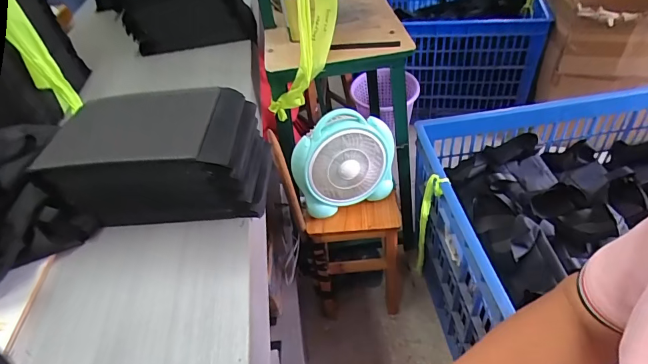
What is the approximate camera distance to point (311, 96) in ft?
5.174

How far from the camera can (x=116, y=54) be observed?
3.290 ft

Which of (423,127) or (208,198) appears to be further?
(423,127)

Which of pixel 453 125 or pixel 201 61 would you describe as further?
pixel 453 125

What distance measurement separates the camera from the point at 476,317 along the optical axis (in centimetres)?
87.2

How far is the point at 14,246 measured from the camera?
1.689 ft

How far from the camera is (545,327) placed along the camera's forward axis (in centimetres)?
34.3

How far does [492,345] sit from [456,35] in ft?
4.587

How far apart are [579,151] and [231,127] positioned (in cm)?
102.1

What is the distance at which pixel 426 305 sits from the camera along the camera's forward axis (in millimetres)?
1194

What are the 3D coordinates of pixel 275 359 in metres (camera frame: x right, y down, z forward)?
(-0.114, 0.419, 0.928)

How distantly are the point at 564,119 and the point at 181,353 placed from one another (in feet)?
3.699

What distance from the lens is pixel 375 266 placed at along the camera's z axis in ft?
3.466

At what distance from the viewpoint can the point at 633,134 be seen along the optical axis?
114.6 centimetres

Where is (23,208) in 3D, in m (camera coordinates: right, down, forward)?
(-0.423, 0.037, 0.553)

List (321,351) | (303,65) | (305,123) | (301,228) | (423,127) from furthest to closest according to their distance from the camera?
(305,123), (321,351), (423,127), (301,228), (303,65)

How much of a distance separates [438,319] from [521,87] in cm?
102.9

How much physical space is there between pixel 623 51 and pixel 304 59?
3.706 ft

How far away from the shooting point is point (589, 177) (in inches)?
44.26

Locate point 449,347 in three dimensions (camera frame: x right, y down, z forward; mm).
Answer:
(360, 476, 1134)

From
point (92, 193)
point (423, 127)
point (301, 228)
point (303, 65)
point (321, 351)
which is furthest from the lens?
point (321, 351)

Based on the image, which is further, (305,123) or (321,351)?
(305,123)

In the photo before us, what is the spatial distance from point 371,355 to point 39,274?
888 mm
